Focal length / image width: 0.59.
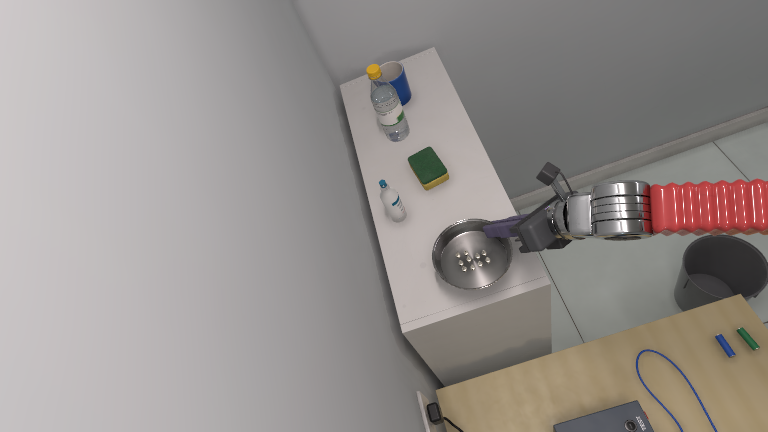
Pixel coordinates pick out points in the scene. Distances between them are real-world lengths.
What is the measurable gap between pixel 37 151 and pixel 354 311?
518 mm

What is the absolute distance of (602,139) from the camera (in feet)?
6.295

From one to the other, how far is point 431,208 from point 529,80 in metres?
0.798

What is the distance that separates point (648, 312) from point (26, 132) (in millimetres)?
1999

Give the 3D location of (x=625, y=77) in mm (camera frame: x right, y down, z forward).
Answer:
(870, -499, 1668)

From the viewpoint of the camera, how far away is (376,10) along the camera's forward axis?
1.268m

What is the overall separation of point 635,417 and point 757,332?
36.2 cm

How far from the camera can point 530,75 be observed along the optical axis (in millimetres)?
1566

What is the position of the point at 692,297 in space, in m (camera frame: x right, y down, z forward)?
(1.070, 0.283, 1.606)

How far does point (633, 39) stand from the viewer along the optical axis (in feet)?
5.050

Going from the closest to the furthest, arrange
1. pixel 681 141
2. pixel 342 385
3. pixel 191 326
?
pixel 191 326 → pixel 342 385 → pixel 681 141

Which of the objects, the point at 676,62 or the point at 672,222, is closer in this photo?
the point at 672,222

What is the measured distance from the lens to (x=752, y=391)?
0.941m

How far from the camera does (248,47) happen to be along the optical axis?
0.645 m

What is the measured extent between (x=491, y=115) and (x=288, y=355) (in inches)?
56.37

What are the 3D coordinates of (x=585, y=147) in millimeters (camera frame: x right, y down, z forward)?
(842, -286, 1936)

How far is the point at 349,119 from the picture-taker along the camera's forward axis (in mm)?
1290

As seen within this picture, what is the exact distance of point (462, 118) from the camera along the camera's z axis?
1166 millimetres

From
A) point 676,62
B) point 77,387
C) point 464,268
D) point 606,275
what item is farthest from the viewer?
point 606,275

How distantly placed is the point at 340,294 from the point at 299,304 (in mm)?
171

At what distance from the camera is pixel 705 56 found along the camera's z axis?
5.484 feet

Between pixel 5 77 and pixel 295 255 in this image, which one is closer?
pixel 5 77

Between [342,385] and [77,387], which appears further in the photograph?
[342,385]
